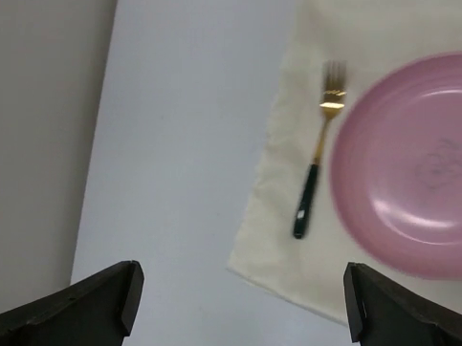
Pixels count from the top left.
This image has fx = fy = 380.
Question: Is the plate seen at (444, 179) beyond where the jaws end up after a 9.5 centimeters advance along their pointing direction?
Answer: yep

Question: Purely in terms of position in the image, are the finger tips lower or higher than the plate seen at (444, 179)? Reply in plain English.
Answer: In the image, the finger tips appear lower than the plate seen at (444, 179).

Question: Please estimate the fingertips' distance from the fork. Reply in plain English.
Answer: It's 27.6 centimeters.

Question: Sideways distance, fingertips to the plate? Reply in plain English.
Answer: 17.6 centimeters to the right or so.

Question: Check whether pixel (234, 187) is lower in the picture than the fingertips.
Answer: Nope.

